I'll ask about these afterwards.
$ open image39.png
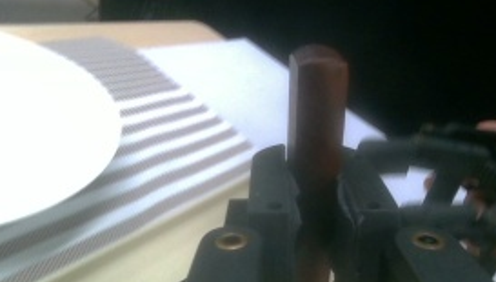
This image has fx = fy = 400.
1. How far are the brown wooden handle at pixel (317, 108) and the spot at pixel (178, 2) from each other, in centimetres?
130.0
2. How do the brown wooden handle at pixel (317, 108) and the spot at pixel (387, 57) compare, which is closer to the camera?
brown wooden handle at pixel (317, 108)
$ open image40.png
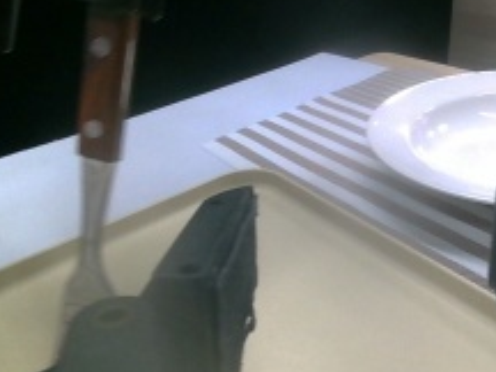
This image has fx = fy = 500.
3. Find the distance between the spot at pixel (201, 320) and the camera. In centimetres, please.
7.3
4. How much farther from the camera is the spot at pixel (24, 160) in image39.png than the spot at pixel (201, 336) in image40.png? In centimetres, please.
21.0
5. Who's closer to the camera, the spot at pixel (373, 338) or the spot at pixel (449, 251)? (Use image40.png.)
spot at pixel (373, 338)
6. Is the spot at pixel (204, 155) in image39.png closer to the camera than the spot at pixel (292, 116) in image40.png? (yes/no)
Yes.
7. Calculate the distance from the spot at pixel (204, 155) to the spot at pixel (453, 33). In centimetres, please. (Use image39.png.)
63.1
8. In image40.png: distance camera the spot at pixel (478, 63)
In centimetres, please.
152.5
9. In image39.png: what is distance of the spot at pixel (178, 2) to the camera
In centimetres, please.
128.8
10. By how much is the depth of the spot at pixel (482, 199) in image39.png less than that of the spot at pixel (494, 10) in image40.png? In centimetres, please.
117.1
